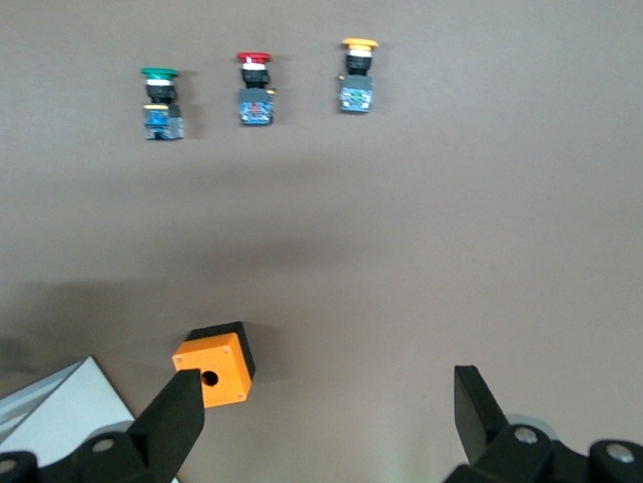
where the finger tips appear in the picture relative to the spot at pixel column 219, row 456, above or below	above
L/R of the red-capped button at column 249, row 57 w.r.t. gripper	left
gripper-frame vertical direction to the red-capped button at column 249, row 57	up
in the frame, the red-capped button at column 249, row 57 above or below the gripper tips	above
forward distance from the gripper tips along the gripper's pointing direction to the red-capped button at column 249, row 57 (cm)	32.4
